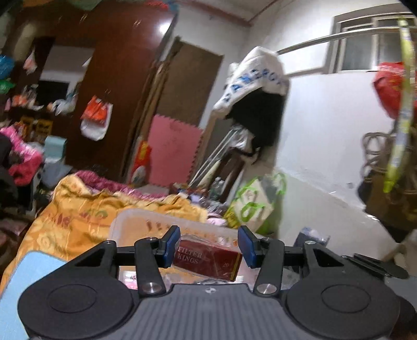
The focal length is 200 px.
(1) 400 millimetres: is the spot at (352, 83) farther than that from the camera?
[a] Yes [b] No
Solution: a
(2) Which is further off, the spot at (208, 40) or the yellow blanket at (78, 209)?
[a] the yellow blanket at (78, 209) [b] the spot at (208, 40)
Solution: b
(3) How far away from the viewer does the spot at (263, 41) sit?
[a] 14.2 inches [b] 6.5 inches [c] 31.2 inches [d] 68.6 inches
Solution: d
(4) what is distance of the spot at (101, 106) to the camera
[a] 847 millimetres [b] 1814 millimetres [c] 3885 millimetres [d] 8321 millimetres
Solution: b
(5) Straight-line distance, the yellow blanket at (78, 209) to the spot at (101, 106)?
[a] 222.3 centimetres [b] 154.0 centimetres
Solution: b
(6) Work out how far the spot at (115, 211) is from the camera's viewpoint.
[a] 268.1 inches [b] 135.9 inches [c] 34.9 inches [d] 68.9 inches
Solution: c
